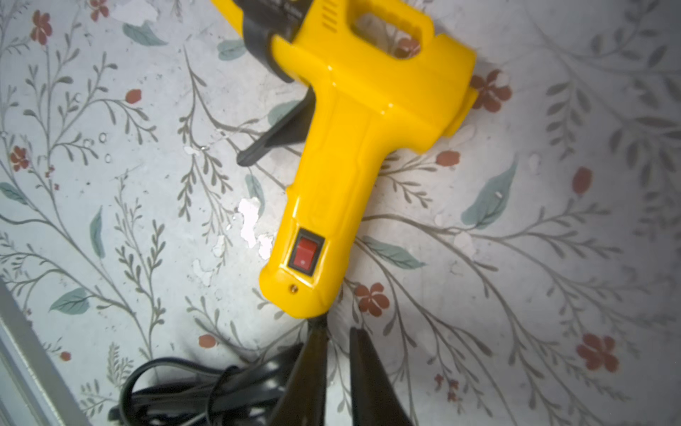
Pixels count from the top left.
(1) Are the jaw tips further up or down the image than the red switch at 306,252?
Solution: Down
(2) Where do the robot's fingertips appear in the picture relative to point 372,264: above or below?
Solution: Below
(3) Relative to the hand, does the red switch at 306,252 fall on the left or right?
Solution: Left
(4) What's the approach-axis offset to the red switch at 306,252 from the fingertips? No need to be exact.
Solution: About 11 mm
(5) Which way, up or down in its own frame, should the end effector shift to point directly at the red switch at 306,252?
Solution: Up
